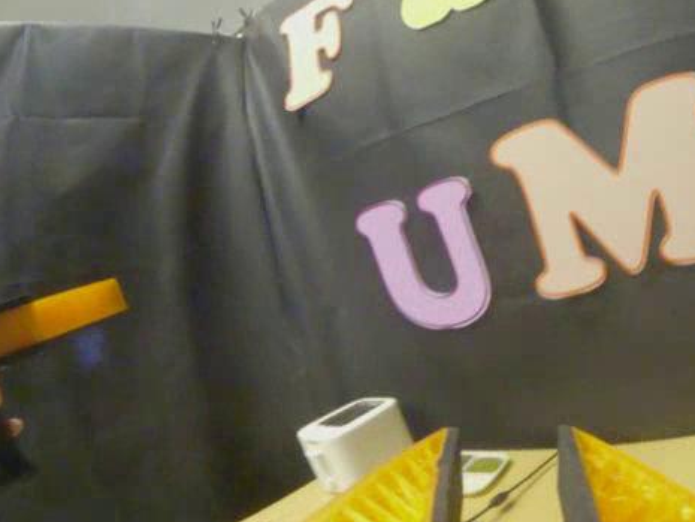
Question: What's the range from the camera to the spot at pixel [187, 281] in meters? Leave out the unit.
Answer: 1.067

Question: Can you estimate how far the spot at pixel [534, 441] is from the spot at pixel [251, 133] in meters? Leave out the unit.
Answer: 1.067

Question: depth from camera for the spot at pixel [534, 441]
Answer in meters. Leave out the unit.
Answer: 0.822

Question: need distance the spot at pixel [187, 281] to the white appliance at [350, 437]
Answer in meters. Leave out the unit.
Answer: 0.526

